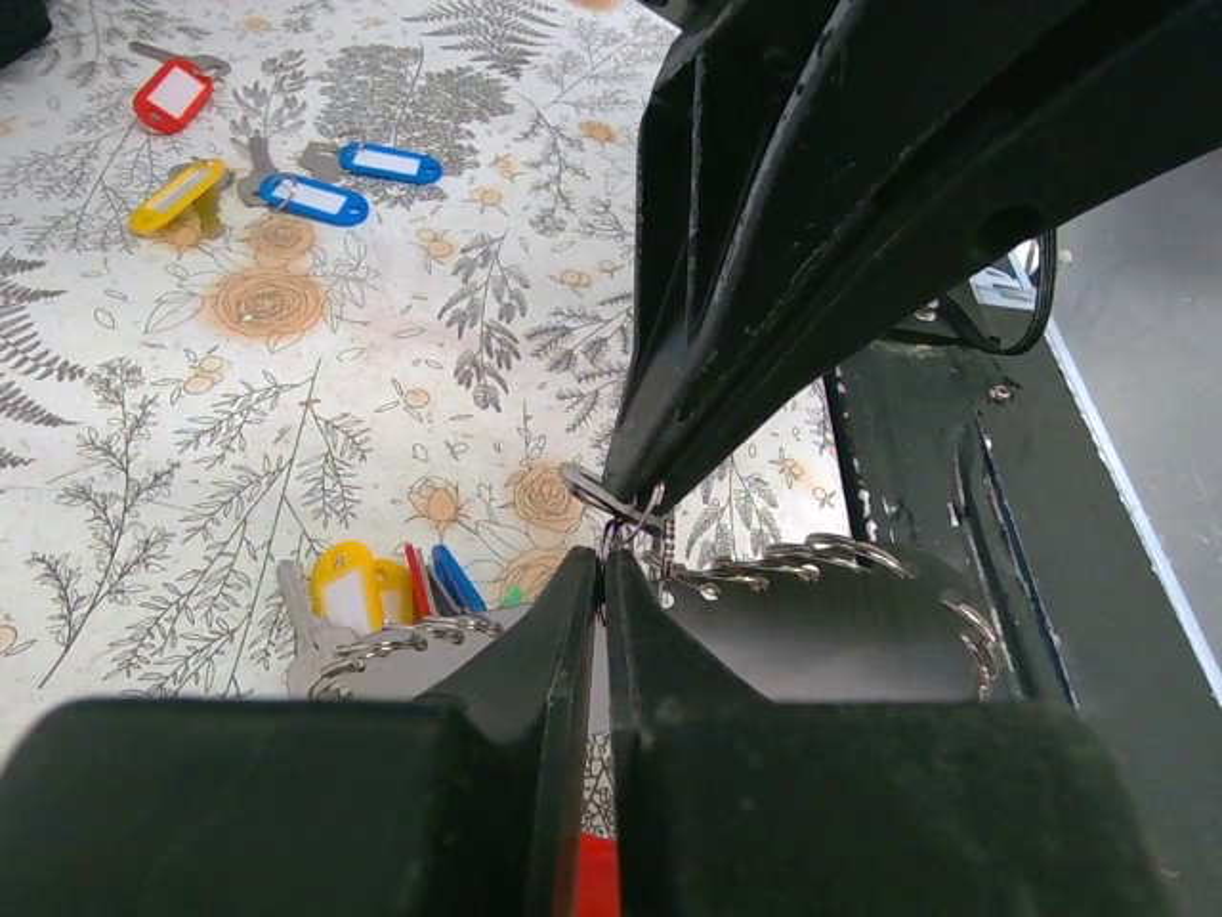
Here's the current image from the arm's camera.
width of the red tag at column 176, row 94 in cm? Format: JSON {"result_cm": 2.5}
